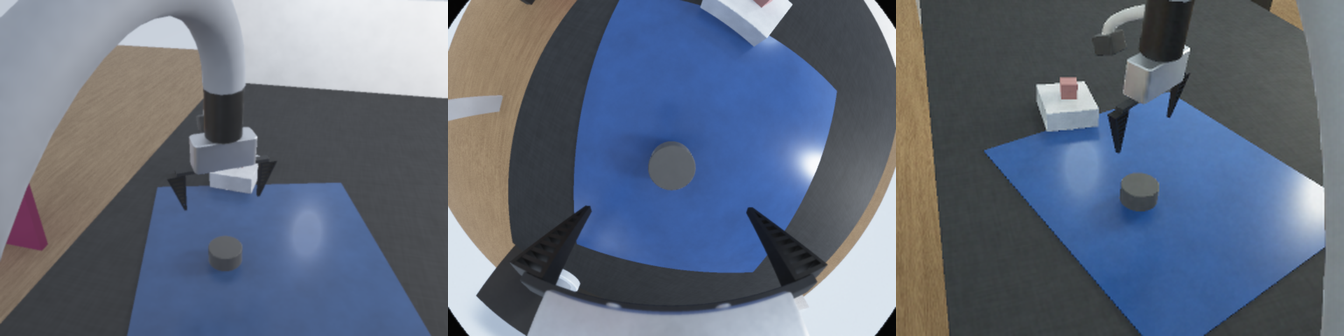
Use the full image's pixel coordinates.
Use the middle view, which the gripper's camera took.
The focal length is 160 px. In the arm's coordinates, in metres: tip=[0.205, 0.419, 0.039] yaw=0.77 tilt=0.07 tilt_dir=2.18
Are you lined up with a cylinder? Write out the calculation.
Cylinder: pixel (671, 166)
Going straight down, the gripper lands at: (668, 168)
Offset right in the picture ~ 0.003 m
Offset up in the picture ~ 0.003 m
Picture right, in the arm's axes = (cos(yaw), sin(yaw)) = (cos(0.77), sin(0.77)) = (0.718, 0.696)
Picture up, in the arm's axes = (-sin(yaw), cos(yaw)) = (-0.696, 0.718)
Move = offset right * picture right + offset up * picture up = 0.003 * (0.718, 0.696) + 0.003 * (-0.696, 0.718) = (0.000, 0.004) m
Target = tip + move = (0.205, 0.419) + (0.000, 0.004) = (0.205, 0.423) m
Length of the move = sqrt(0.000**2 + 0.004**2) = 0.004 m
Lined up (within 0.02 m)? 0.004 < 0.02, so yes
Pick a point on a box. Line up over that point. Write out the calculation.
Box: pixel (748, 16)
Going straight down, the gripper lands at: (668, 168)
Offset right in the picture ~ 0.090 m
Offset up in the picture ~ 0.191 m
Picture right, in the arm's axes = (cos(yaw), sin(yaw)) = (cos(0.77), sin(0.77)) = (0.718, 0.696)
Picture up, in the arm's axes = (-sin(yaw), cos(yaw)) = (-0.696, 0.718)
Move = offset right * picture right + offset up * picture up = 0.090 * (0.718, 0.696) + 0.191 * (-0.696, 0.718) = (-0.068, 0.200) m
Target = tip + move = (0.205, 0.419) + (-0.068, 0.200) = (0.137, 0.619) m
Length of the move = sqrt((-0.068)**2 + 0.200**2) = 0.211 m
Lined up before moving (within 0.02 m)? 0.211 >= 0.02, so no
